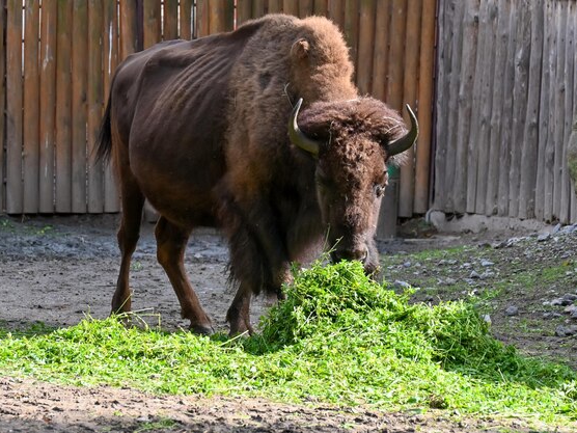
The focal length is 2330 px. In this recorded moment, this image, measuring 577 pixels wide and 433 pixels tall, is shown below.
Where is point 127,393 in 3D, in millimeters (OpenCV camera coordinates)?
(-770, 842, 11124)

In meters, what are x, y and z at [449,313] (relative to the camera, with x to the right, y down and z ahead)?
(0.91, 0.54, 13.12)

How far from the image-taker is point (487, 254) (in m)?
21.7

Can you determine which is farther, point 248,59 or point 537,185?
point 537,185

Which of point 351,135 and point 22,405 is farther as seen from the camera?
point 351,135

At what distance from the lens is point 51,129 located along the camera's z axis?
27.2 m

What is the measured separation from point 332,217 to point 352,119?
27.0 inches

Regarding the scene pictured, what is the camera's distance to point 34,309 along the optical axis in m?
18.2

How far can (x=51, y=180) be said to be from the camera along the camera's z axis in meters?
27.3

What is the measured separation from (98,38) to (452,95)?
430 cm

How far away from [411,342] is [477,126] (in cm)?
1474

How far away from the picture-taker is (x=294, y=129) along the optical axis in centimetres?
1407

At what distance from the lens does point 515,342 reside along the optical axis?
15.3 meters

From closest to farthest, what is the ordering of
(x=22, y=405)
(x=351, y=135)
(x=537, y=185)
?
(x=22, y=405) → (x=351, y=135) → (x=537, y=185)

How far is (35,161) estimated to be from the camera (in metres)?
27.2

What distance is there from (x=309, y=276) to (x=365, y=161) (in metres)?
0.97

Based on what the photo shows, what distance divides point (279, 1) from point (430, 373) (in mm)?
16798

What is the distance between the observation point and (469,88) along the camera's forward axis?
27.5m

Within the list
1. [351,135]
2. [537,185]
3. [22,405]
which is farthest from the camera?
[537,185]

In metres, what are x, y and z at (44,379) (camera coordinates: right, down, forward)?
(-1.23, 0.82, 11.73)

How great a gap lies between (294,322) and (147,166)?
4649 mm

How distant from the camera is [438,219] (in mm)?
28470

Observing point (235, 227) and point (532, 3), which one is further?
point (532, 3)
